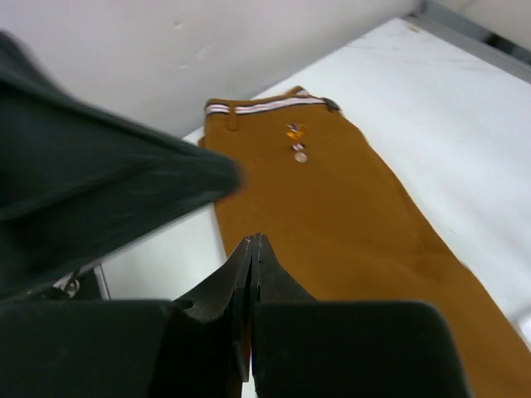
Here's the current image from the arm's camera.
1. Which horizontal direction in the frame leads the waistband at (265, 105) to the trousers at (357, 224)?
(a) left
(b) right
b
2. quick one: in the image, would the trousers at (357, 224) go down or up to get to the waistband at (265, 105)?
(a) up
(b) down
a
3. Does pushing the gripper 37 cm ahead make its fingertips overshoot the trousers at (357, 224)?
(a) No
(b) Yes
b
